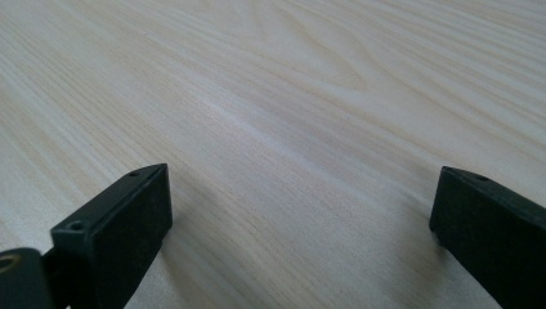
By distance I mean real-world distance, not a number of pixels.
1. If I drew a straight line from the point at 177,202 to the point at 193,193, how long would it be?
0.7 cm
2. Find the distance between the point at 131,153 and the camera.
Estimated at 11.3 cm.
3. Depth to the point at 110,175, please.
10.9 cm, roughly.
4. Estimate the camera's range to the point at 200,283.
Close to 9.2 cm.
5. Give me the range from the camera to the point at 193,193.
The point at 193,193 sits about 10.5 cm away.
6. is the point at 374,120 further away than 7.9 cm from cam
Yep.
